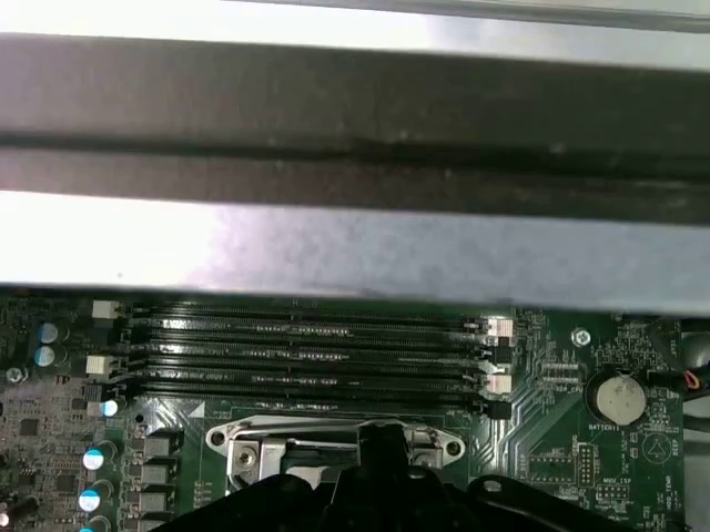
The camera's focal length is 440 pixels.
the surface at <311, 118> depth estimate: 31 millimeters
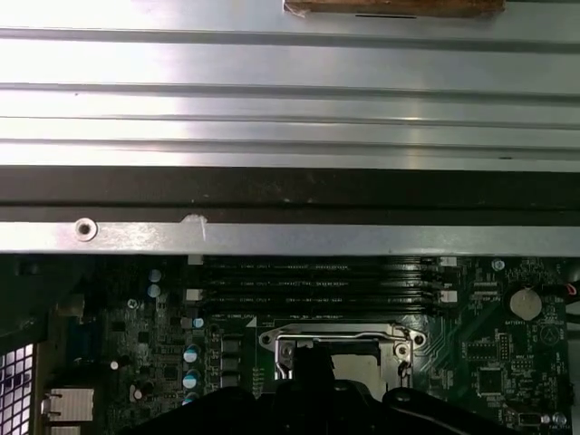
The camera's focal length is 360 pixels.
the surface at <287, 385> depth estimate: 111 millimeters
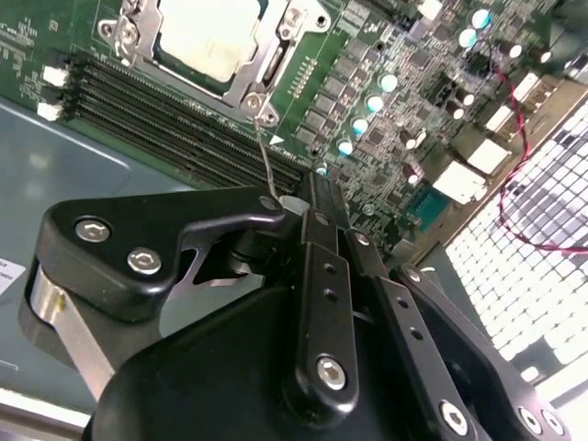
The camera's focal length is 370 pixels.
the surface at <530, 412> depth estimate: 79 millimeters
